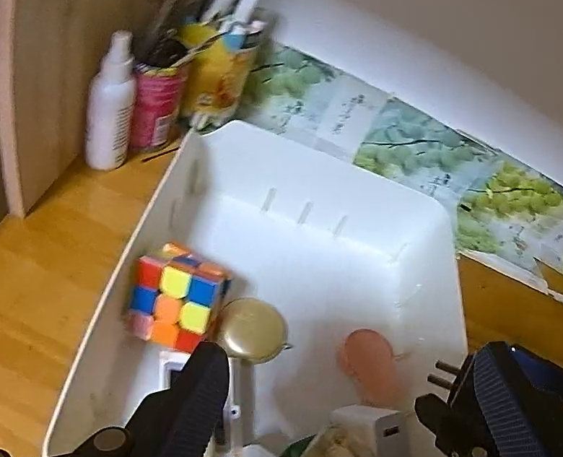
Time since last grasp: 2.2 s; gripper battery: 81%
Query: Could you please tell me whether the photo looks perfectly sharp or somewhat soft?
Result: Somewhat soft
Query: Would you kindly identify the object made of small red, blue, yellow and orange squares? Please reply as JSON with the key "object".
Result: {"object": "Rubik's cube"}
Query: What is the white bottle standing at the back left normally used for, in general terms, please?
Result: Holding and dispensing liquid
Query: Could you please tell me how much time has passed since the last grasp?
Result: 2.2 s
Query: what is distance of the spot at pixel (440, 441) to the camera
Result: 17.3 cm
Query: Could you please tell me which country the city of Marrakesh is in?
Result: Morocco
